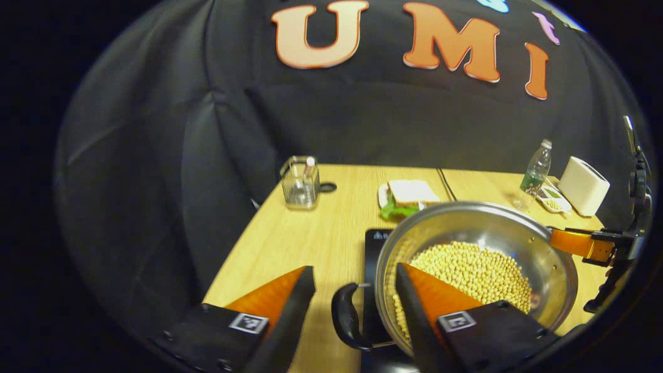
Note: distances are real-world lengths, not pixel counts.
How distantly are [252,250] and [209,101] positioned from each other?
52.9 centimetres

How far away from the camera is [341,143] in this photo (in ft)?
2.245

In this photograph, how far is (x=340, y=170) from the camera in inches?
25.46

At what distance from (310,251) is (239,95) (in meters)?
0.627

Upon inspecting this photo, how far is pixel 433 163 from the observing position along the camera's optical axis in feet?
2.079

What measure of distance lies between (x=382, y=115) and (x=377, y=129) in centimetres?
5.6

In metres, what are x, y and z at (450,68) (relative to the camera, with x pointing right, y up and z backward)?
(0.358, 0.417, -0.435)

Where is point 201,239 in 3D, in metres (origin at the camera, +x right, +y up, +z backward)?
(-0.430, -0.194, -0.534)

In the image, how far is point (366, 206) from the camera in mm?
454

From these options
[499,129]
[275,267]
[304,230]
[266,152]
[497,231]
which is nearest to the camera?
[497,231]

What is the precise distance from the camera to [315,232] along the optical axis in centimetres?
37.8

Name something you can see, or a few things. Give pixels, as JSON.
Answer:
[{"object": "induction cooktop", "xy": [376, 249]}]

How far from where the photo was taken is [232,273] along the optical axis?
0.270 metres

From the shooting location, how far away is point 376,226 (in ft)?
1.275

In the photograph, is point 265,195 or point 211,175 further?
point 265,195

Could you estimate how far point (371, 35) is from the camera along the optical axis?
1.471 feet

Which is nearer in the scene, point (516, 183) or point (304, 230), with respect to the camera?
point (304, 230)

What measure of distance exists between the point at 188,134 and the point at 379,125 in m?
0.597
